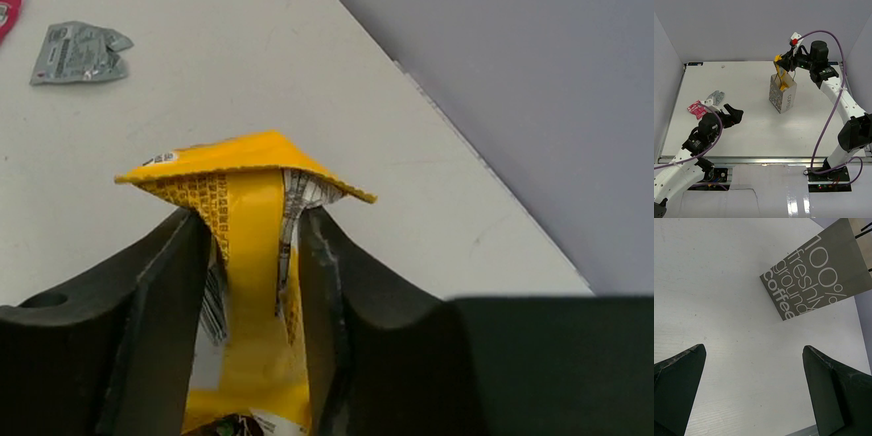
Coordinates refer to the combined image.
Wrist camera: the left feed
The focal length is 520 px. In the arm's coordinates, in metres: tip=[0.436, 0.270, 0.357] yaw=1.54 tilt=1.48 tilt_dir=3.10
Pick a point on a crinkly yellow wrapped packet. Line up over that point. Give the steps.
Crinkly yellow wrapped packet: pixel (246, 172)
Where the gripper would land: (253, 208)
Error right in the image ≈ -0.004 m
Error up in the image ≈ -0.005 m (measured parallel to the ground, though from here the point appears above the landing spot)
Image right, in the arm's axes = (cos(yaw), sin(yaw)) = (cos(1.54), sin(1.54)) = (0.031, 1.000)
Image up, in the arm's axes = (-sin(yaw), cos(yaw)) = (-1.000, 0.031)
Move = error right × image right + error up × image up = -0.004 × (0.031, 1.000) + (-0.005) × (-1.000, 0.031) = (0.005, -0.004) m
Target = tip + move = (0.436, 0.270) + (0.005, -0.004) = (0.441, 0.266) m
Distance to move = √(0.005² + (-0.004)²) = 0.006 m
Lined up before moving (within 0.02 m)? 0.006 < 0.02, so yes
